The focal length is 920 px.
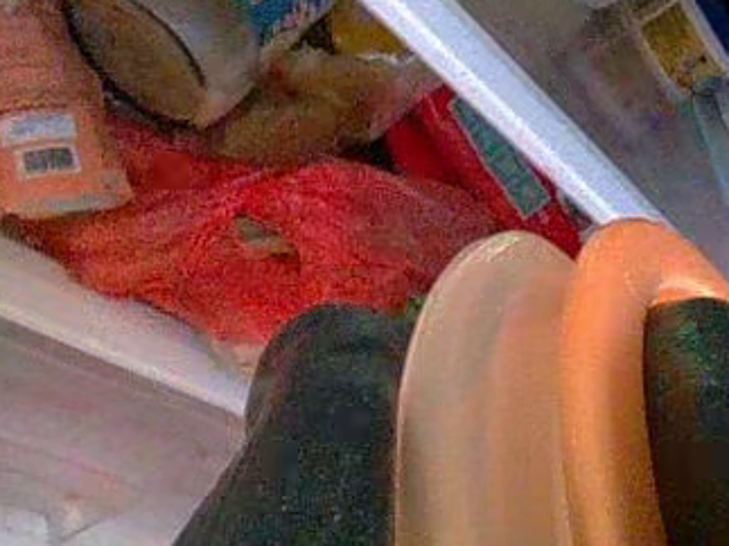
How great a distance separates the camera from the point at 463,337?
89 millimetres

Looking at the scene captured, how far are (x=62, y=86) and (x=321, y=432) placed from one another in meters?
0.306

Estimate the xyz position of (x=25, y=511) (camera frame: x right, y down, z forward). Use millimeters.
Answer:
(-200, 141, 560)

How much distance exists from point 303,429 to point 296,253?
0.336 metres

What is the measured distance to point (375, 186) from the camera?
0.409 m

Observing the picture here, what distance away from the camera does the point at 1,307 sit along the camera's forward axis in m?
0.363

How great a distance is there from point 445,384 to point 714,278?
0.144ft

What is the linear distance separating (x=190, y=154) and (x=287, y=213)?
0.048 meters

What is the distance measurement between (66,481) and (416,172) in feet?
0.882

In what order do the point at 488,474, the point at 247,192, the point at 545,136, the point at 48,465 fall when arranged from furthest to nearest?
the point at 48,465 > the point at 247,192 > the point at 545,136 > the point at 488,474

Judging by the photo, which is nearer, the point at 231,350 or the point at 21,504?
the point at 231,350

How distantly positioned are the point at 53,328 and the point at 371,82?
0.567ft

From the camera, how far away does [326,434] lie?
7.0 centimetres

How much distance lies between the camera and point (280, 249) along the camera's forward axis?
0.406 metres

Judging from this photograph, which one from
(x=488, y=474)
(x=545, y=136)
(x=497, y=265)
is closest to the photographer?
(x=488, y=474)

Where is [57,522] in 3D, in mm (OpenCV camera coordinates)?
(-188, 153, 578)

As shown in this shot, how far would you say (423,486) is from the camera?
75 millimetres

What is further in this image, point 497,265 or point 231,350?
point 231,350

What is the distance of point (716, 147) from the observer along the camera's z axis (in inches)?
23.31

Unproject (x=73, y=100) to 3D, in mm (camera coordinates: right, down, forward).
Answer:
(-107, -64, 351)

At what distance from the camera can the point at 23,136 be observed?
13.26 inches

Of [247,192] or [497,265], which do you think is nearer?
[497,265]

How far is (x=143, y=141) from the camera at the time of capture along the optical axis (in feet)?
1.290
